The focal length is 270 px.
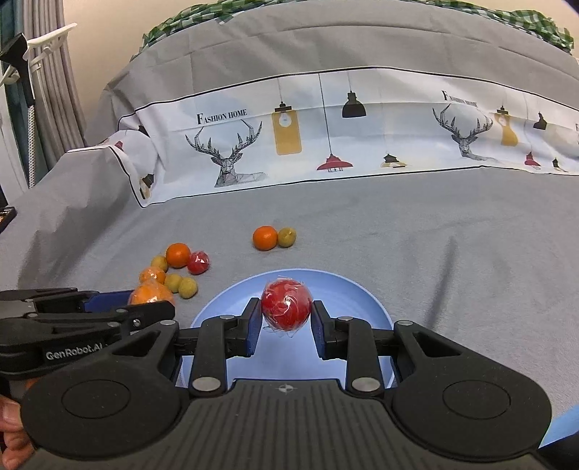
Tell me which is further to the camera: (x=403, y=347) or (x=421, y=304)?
(x=421, y=304)

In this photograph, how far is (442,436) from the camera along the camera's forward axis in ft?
0.117

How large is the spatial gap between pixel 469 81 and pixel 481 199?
363 mm

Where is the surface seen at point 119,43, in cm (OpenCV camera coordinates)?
(-60.6, -71.9, 63.9)

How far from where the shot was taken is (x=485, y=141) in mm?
544

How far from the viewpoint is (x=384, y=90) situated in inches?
21.25

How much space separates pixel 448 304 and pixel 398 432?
269 mm

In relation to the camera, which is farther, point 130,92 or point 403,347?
point 130,92

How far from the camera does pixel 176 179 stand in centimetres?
65.0

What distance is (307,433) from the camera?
0.043m

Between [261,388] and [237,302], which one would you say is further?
[237,302]

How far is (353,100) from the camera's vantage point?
1.850 ft

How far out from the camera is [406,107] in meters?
0.549

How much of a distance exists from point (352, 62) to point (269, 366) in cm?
63.7

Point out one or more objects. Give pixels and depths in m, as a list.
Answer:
- wrapped red fruit [286, 306]: 0.137 m

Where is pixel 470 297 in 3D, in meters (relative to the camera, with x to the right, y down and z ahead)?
(0.211, 0.063, 0.256)

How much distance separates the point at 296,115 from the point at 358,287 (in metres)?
0.482

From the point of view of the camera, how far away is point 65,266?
34.2cm
